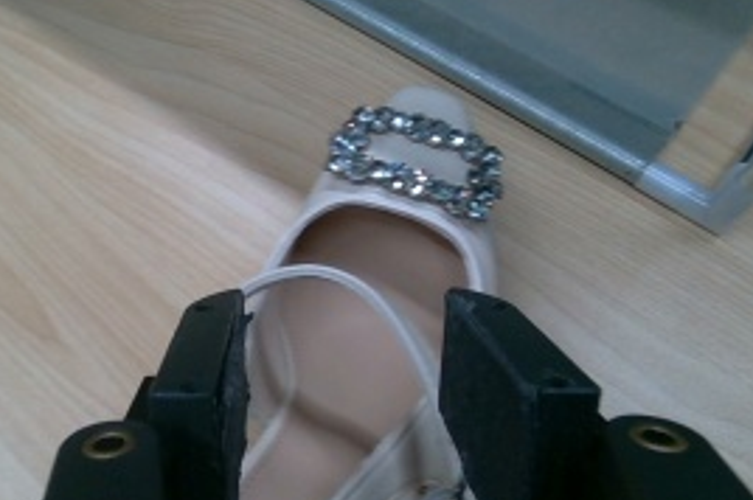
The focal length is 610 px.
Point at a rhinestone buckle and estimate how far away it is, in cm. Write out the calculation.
Location: (467, 198)
Endpoints: (336, 132), (501, 185)
Apparent size = sqrt((501 - 336)**2 + (185 - 132)**2) = 173 px
True size ~ 5.6 cm
Distance from the camera = focal length * true size / apparent size = 610 * 5.6 / 173 = 19.7 cm
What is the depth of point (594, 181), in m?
0.237
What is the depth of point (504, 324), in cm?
8.8
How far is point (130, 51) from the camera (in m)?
0.280
